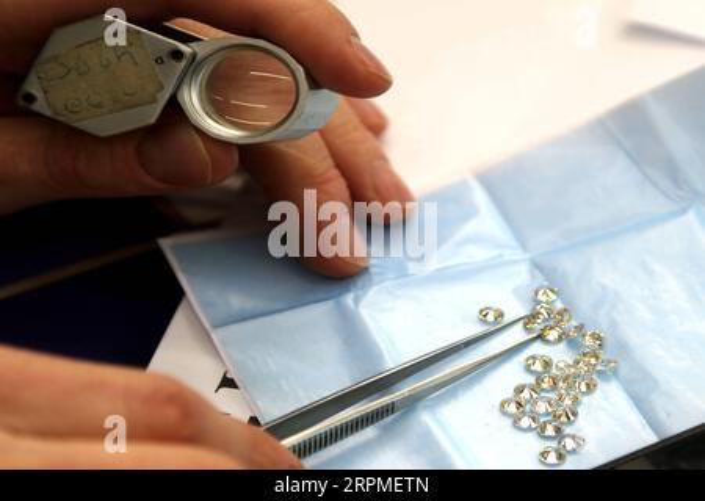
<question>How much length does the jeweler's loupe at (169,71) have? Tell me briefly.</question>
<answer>About 6.5 cm, I think.</answer>
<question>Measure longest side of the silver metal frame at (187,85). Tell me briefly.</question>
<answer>6.4 cm.</answer>
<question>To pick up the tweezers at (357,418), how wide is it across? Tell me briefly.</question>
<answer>About 0.9 cm, judging by the image.</answer>
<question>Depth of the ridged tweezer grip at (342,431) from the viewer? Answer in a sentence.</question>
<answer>I'd say 27.6 cm.</answer>
